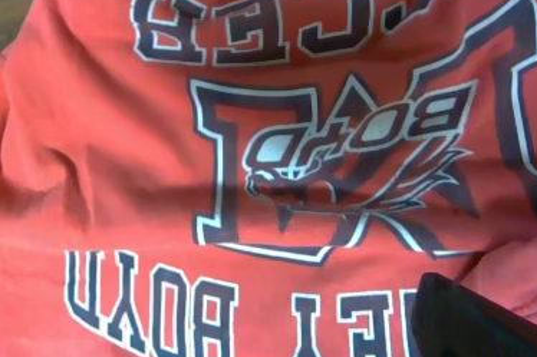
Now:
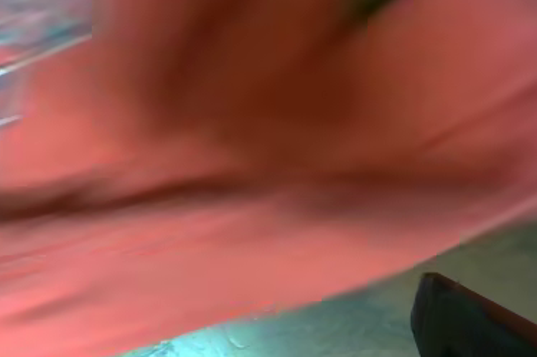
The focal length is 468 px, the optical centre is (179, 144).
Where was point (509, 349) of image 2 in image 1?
on the gripper
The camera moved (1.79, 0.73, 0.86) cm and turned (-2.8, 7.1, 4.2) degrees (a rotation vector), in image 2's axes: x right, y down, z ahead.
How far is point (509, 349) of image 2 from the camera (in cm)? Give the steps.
Match in image 1: it moves with the camera, so can't triangulate
Depth ≈ 6.9 cm
